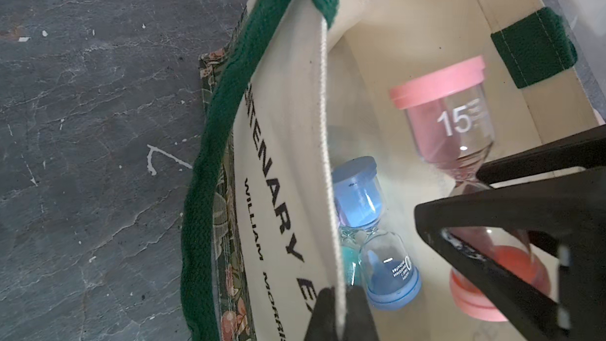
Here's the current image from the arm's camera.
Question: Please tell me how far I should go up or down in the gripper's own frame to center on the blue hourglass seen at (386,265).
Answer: down 119 mm

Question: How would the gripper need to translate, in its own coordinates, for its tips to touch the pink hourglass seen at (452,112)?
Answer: right 49 mm; up 28 mm; forward 70 mm

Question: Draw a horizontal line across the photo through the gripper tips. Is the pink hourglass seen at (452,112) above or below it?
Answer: above

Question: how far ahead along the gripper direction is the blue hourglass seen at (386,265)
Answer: 122 mm

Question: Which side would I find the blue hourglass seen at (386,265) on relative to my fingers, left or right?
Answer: right

